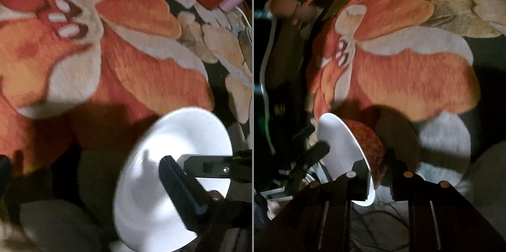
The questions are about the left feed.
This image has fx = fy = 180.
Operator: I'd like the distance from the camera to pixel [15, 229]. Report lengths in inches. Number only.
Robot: 4.3
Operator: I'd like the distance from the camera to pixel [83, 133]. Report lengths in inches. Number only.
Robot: 5.8
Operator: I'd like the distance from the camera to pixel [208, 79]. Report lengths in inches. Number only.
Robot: 9.4
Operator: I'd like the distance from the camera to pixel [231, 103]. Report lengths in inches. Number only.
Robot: 10.3
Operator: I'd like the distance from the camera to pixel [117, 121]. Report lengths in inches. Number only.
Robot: 6.5
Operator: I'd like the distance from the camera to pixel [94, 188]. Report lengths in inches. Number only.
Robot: 5.8
